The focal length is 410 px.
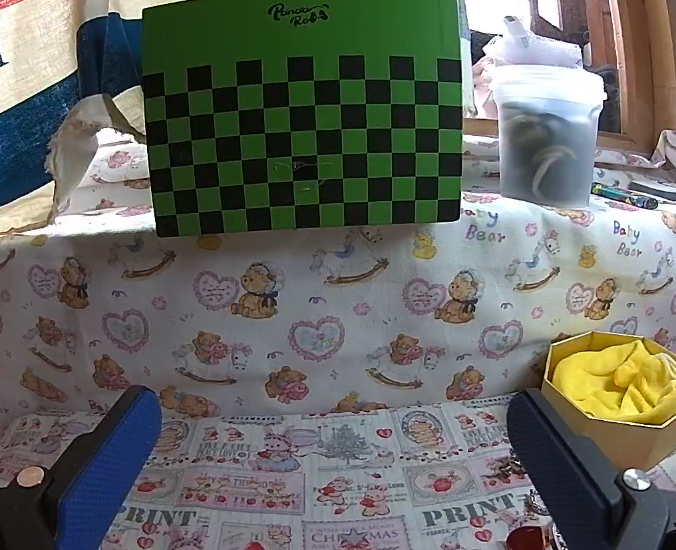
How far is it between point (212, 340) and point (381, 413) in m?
0.126

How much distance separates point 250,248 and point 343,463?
0.142m

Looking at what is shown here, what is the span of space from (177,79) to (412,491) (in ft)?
0.841

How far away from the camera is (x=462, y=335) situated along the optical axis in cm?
26.9

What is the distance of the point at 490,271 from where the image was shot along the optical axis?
25.8 cm

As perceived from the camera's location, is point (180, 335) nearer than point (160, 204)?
No

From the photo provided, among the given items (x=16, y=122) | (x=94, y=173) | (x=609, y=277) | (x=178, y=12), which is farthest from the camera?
(x=94, y=173)

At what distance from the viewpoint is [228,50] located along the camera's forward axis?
0.587 ft

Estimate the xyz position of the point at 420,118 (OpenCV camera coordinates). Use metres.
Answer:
(0.044, -0.082, 0.201)

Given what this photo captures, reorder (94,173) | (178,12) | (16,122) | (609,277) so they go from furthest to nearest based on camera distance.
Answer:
(94,173) > (609,277) > (16,122) > (178,12)

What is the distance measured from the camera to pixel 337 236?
0.241m

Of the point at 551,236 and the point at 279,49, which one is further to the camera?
the point at 551,236

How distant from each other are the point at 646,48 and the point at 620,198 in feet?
0.889

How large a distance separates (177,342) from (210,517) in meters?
0.117

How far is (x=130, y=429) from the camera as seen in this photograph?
84mm

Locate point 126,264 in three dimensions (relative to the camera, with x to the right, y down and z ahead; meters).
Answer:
(-0.134, -0.007, 0.235)

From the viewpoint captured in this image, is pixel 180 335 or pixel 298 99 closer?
pixel 298 99

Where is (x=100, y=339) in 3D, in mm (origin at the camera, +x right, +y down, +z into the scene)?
(-166, 45, 249)

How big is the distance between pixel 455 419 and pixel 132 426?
0.757 ft

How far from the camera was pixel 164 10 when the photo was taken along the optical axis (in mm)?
166

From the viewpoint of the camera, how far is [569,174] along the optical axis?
259mm

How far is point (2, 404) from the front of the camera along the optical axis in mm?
253

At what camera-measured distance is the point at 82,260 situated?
232 mm
